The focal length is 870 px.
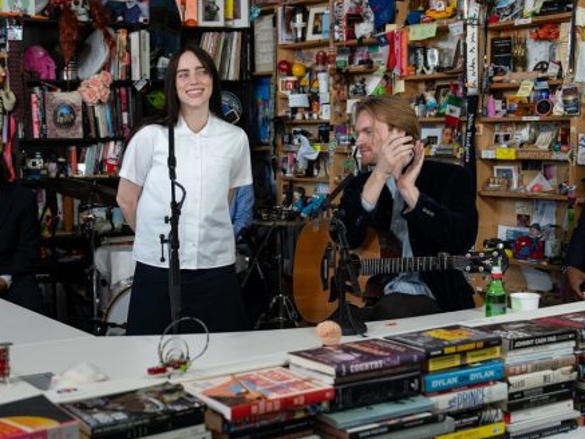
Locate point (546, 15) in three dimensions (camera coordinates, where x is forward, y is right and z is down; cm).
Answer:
(499, 144, -116)

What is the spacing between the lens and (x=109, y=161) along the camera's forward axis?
6.42m

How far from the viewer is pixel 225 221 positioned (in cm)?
315

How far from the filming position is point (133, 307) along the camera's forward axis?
10.4 ft

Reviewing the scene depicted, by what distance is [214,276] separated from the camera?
3120mm

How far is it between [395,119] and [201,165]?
0.72m

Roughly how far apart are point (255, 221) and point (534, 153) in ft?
6.04

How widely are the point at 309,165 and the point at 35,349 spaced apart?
477 centimetres

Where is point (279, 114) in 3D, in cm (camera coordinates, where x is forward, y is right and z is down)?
(713, -11, -86)

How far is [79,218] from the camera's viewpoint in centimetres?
631

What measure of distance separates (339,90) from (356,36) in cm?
44

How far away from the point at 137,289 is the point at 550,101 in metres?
2.93

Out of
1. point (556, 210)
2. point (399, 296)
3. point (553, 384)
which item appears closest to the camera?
point (553, 384)

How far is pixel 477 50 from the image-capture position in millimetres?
5377

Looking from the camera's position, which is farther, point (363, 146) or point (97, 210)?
point (97, 210)

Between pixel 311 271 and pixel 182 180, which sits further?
pixel 311 271

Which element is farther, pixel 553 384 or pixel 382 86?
pixel 382 86

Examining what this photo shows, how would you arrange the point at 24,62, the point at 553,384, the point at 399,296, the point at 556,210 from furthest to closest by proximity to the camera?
the point at 24,62 → the point at 556,210 → the point at 399,296 → the point at 553,384

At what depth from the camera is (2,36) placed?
606 centimetres

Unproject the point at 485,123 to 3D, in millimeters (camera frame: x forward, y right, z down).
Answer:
(5438, 1196, -594)

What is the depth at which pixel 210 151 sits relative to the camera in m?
3.11

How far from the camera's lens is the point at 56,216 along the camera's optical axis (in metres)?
6.13

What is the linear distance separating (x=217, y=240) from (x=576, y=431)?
1.42 m
